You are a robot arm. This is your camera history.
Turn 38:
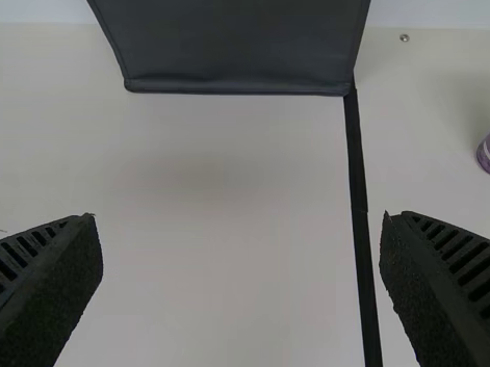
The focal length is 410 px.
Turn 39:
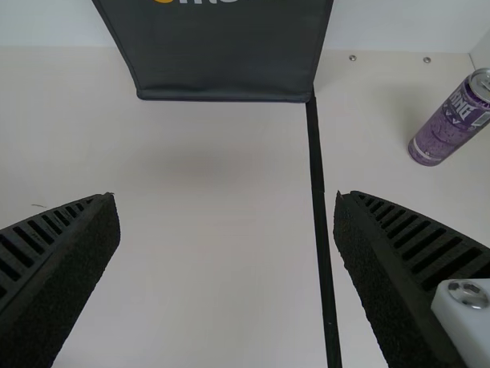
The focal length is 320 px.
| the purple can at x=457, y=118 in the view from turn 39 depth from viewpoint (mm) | 387 |
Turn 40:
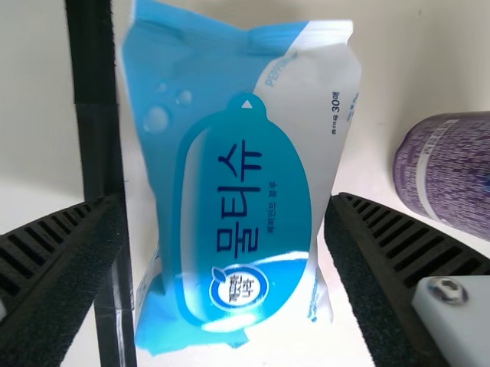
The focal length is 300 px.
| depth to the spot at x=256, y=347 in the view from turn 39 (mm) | 385 |
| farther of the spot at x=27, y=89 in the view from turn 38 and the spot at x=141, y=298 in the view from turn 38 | spot at x=27, y=89 in the view from turn 38 |
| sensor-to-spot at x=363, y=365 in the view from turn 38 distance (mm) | 389 |
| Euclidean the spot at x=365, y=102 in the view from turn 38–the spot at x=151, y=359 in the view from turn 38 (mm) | 398 |
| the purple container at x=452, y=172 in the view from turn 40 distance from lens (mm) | 124 |
